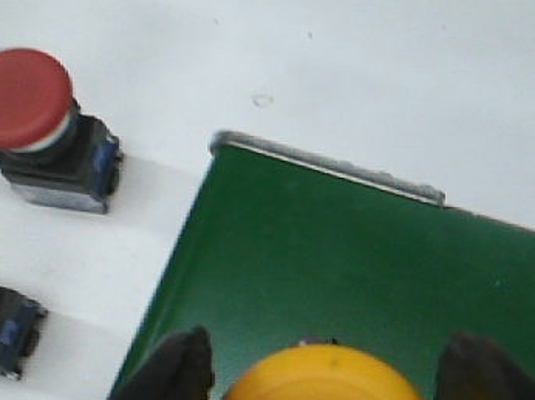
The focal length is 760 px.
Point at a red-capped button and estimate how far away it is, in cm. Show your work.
Location: (17, 93)
Edge pixels: (13, 50), (13, 149)
Span in the image = 149 - 50 = 99 px
Real span: about 3.3 cm
Distance = focal length * real span / span in the image = 760 * 3.3 / 99 = 25.3 cm
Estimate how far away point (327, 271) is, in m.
0.24
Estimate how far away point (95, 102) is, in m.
0.33
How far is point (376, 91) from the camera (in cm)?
34.5
